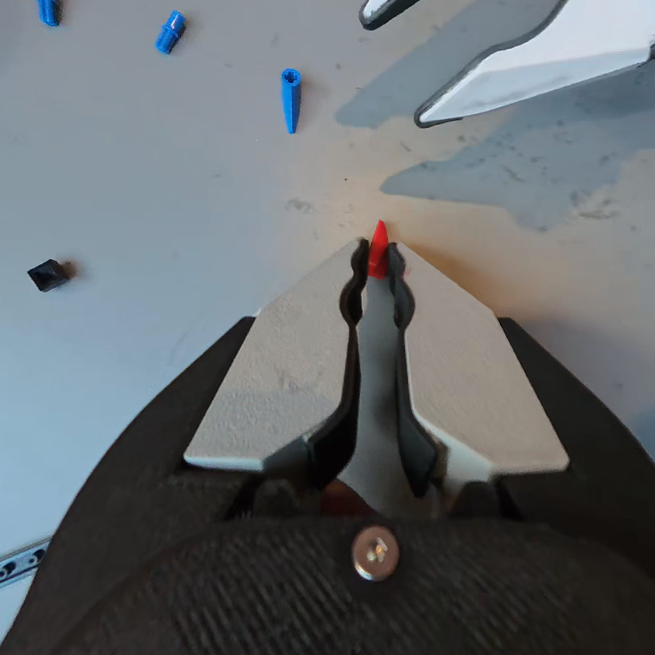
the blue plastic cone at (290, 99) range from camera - 14 cm
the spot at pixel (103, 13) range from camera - 15 cm
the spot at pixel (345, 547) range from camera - 5 cm
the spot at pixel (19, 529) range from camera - 15 cm
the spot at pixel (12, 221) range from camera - 15 cm
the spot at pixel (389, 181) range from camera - 15 cm
